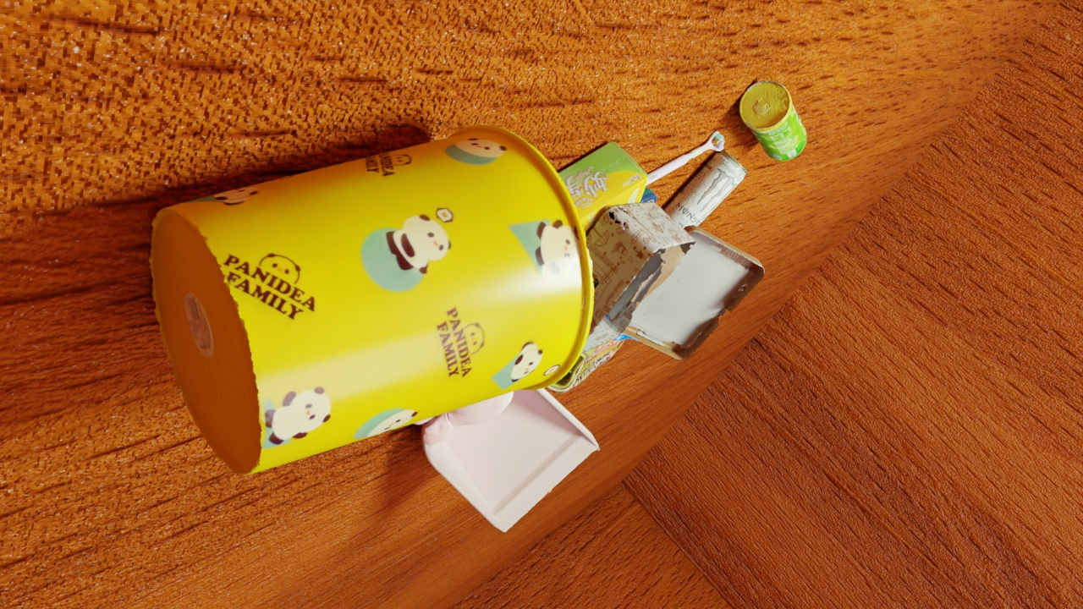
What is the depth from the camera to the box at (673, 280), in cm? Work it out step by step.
Edges: (592, 273), (763, 273)
Real span across the view ≈ 21.5 cm
Span in the image = 763 − 592 = 171 px
Focal length ≈ 780 px
Distance from the camera = focal length × real span ÷ span in the image = 780 × 21.5 ÷ 171 = 98.1 cm
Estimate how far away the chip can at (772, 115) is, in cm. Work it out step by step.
Edges: (755, 82), (789, 160)
Real span across the view ≈ 12.8 cm
Span in the image = √((789 − 755)² + (160 − 82)²) = 85 px
Distance from the camera = focal length × real span ÷ span in the image = 780 × 12.8 ÷ 85 = 117.5 cm
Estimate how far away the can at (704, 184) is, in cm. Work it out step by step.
Edges: (735, 158), (676, 223)
Real span across the view ≈ 13.6 cm
Span in the image = √((735 − 676)² + (223 − 158)²) = 88 px
Distance from the camera = focal length × real span ÷ span in the image = 780 × 13.6 ÷ 88 = 120.5 cm
